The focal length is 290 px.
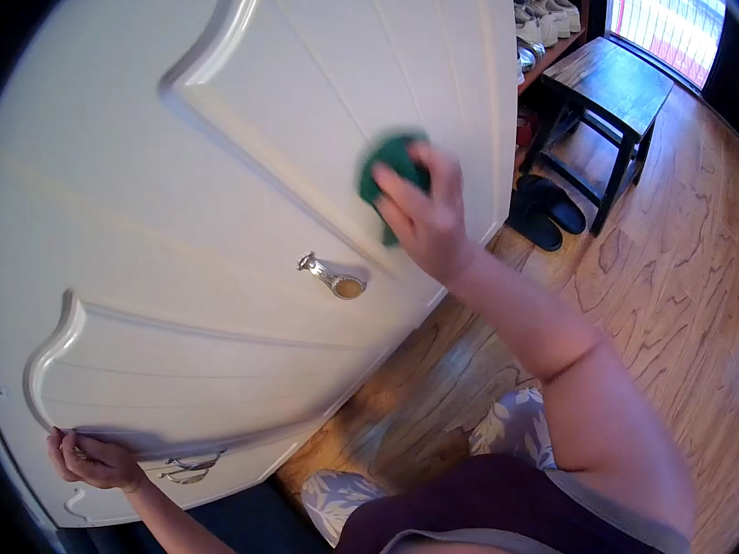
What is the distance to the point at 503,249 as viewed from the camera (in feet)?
2.481

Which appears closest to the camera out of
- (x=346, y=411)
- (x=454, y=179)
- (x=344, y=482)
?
(x=454, y=179)

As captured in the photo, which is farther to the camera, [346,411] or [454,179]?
[346,411]

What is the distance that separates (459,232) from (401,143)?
9.5 centimetres

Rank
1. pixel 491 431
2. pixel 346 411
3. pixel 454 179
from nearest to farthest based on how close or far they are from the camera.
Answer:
pixel 454 179 < pixel 491 431 < pixel 346 411

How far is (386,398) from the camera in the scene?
0.787m

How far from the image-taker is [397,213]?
24.8cm

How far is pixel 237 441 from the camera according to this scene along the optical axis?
0.390 m

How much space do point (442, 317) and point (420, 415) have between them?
291mm

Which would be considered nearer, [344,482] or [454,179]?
[454,179]

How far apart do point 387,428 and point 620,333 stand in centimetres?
74.7

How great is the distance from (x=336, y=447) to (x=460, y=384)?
0.442m

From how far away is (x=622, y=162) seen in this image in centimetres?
41.7

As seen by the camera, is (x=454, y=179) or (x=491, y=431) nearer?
(x=454, y=179)

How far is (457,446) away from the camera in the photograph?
2.150 feet

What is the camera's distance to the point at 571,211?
2.235 ft

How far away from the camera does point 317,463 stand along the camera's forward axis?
2.554 ft

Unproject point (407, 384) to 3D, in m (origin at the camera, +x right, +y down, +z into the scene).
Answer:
(0.106, 0.313, 0.778)

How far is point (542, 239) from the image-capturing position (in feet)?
2.324

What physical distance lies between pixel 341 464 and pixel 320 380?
487 mm

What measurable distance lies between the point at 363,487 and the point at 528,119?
105.8 cm

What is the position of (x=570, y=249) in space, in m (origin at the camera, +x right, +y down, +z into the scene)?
(0.587, -0.083, 0.682)

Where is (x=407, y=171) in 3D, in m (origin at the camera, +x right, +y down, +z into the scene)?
(0.031, -0.088, 0.224)
